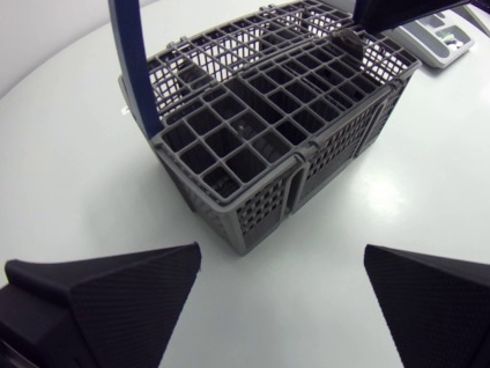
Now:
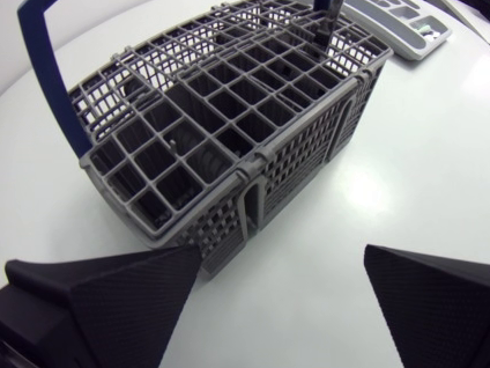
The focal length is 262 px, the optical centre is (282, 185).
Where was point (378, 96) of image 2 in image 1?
[404, 101]
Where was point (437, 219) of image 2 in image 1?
[451, 217]
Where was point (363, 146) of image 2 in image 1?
[388, 145]
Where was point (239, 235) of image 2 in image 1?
[278, 214]
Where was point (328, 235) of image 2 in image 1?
[354, 223]
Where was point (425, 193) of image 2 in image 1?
[442, 193]
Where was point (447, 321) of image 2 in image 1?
on the gripper
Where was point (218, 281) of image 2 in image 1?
[253, 258]
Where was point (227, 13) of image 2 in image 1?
[274, 14]
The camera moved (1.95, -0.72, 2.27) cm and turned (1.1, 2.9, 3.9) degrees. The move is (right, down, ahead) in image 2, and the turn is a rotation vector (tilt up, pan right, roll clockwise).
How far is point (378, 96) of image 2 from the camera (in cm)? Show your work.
In image 1: (404, 101)
Lens distortion: too large to triangulate
Estimated depth ≈ 32.6 cm
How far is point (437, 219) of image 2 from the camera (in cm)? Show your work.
In image 1: (451, 217)
Lens distortion: too large to triangulate
Estimated depth ≈ 24.3 cm
